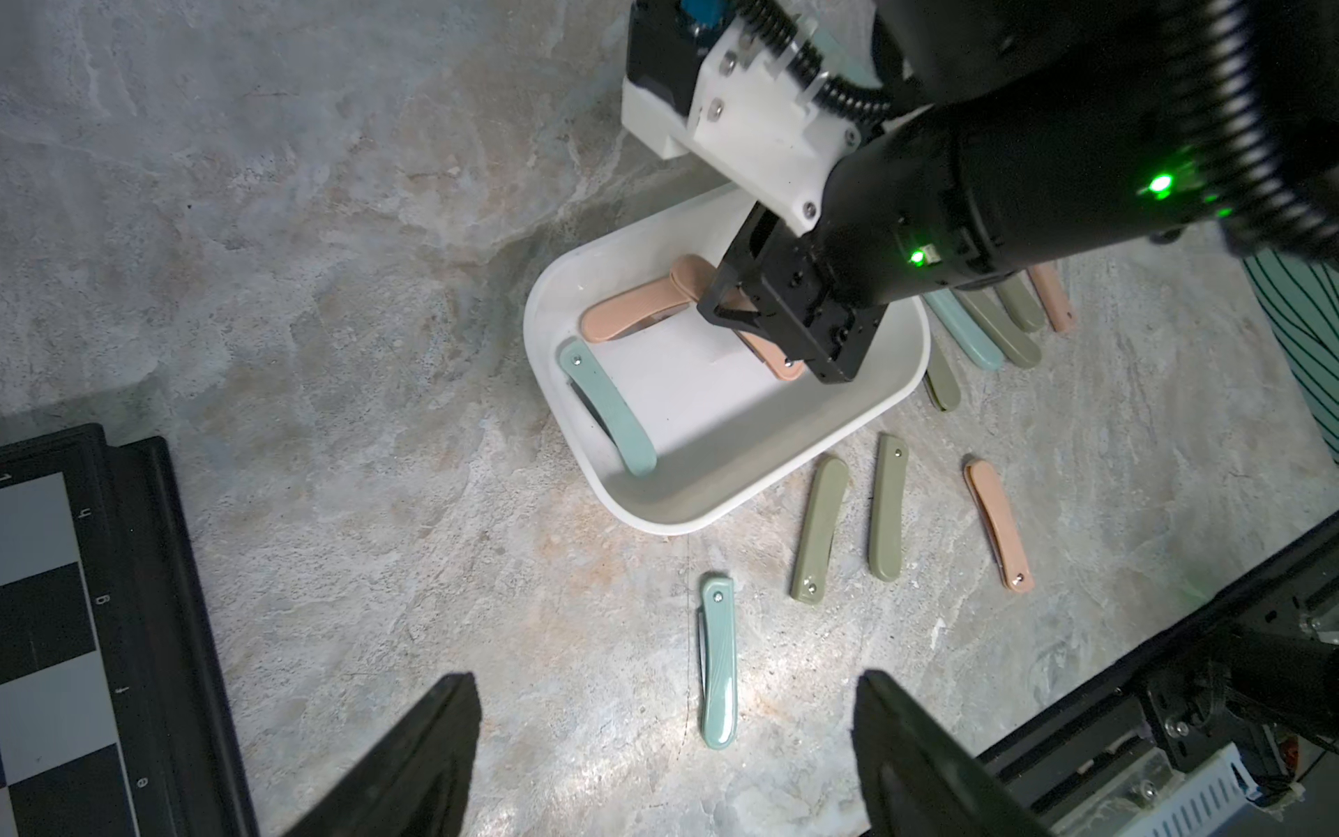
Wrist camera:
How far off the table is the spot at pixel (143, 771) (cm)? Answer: 3.7 cm
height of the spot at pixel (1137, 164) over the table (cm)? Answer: 23.8 cm
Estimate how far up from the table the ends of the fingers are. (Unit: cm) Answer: 21.3 cm
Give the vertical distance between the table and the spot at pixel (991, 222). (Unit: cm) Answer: 20.6 cm
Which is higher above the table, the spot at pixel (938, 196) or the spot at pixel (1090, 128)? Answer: the spot at pixel (1090, 128)
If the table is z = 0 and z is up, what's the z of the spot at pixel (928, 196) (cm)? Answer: 19.6 cm
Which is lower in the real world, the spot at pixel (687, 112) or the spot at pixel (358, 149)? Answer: the spot at pixel (358, 149)
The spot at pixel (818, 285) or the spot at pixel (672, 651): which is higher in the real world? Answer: the spot at pixel (818, 285)
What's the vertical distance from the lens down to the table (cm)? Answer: 31.3 cm
